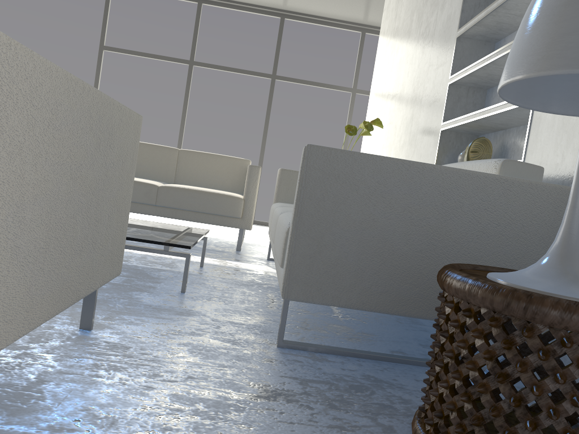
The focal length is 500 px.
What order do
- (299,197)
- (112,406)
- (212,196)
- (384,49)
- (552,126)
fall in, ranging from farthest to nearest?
(384,49) → (212,196) → (552,126) → (299,197) → (112,406)

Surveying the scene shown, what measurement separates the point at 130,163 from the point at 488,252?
1011 mm

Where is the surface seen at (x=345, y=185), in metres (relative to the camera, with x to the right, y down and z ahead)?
(0.15, -0.09, 1.39)

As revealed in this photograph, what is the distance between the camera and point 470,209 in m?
1.41

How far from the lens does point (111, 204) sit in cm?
117

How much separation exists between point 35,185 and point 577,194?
938 millimetres

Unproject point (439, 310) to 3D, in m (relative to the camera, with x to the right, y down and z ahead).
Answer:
(0.31, 0.19, 1.02)

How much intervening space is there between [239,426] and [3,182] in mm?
597

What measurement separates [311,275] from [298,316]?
0.51 meters

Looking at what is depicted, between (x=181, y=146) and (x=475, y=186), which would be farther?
(x=181, y=146)

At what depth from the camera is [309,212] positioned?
54.6 inches

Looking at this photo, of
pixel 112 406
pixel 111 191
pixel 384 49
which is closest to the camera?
pixel 112 406

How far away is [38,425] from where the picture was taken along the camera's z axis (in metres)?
0.84

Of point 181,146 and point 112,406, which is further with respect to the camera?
point 181,146

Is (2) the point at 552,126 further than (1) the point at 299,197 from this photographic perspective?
Yes

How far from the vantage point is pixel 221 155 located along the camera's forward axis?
3.94m

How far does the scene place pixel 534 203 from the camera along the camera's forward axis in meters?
1.42

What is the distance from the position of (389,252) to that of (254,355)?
468 millimetres

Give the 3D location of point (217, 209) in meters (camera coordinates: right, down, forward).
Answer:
(-0.48, -0.05, 3.36)

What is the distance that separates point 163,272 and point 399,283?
1252mm

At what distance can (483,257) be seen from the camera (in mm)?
1424

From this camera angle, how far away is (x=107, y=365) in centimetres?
114

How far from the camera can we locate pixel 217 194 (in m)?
3.36
